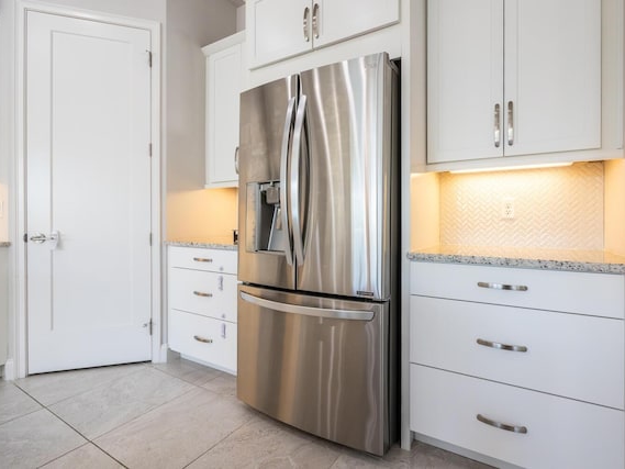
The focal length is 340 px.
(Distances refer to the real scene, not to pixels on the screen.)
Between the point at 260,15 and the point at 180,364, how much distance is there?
2454mm

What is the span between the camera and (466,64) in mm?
1658

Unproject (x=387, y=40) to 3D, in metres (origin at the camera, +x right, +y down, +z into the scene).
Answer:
(0.35, -0.90, 1.59)

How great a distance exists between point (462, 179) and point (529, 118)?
1.69ft

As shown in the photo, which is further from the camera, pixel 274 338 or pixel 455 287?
pixel 274 338

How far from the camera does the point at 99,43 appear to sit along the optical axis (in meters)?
2.53

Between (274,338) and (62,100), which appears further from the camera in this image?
(62,100)

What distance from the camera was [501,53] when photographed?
1.58 meters

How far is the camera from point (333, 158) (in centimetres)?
156

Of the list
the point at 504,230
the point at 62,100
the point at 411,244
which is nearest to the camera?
the point at 411,244

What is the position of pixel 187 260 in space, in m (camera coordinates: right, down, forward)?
(-0.91, 0.19, 2.53)

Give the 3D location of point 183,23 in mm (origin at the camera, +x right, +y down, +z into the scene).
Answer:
(-1029, -1694, 2795)

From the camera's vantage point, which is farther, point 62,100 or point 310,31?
point 62,100

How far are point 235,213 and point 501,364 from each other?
2.47m

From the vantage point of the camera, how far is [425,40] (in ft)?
5.72

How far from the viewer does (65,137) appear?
8.09 feet

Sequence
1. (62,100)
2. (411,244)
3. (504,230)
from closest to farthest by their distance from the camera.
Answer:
(411,244), (504,230), (62,100)

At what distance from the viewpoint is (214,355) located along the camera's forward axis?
238cm

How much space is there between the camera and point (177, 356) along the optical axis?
274 centimetres

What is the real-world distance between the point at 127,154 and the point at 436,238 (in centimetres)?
228

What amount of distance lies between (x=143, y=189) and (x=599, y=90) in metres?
2.78

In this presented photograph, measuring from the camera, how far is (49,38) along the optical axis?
2432 millimetres

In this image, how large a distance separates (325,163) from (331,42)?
0.66 metres
